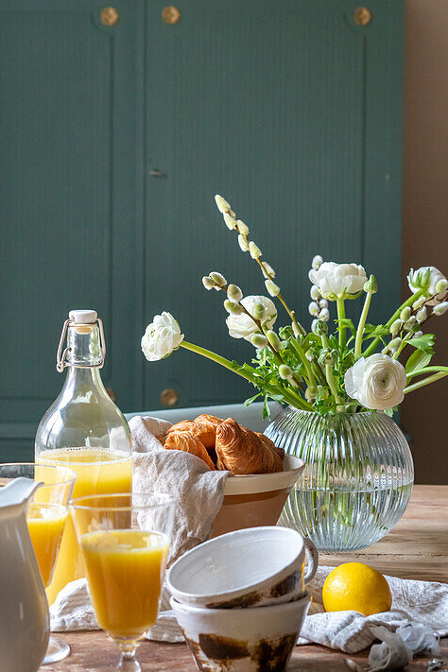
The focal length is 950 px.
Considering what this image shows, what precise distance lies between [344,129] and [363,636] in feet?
6.13

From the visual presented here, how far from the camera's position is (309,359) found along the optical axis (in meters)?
1.16

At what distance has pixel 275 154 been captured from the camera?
251 cm

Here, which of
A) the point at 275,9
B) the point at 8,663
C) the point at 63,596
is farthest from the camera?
the point at 275,9

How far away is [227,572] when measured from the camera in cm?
82

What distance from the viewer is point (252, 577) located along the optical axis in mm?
813

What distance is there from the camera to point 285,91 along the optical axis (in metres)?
2.50

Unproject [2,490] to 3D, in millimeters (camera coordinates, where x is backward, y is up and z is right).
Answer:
(-730, -118, -170)

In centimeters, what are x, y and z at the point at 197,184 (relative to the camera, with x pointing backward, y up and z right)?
(-251, 40, -7)

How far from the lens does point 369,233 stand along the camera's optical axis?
2.52m

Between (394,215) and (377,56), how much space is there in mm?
421

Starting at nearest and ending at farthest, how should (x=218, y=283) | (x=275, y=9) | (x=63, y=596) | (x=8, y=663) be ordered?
(x=8, y=663) → (x=63, y=596) → (x=218, y=283) → (x=275, y=9)

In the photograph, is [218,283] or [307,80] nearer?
[218,283]

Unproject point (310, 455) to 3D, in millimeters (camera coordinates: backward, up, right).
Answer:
(-1136, -140, 102)

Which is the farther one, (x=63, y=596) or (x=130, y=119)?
(x=130, y=119)

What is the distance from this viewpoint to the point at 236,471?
3.33 ft

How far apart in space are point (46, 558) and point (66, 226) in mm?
1824

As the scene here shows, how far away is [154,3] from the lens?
96.5 inches

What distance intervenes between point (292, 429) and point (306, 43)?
1.59 meters

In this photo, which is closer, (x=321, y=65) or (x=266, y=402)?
(x=266, y=402)

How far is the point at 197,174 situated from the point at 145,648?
1.81 meters

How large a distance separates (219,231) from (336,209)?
0.31 metres

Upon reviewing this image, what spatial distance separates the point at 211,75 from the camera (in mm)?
2485
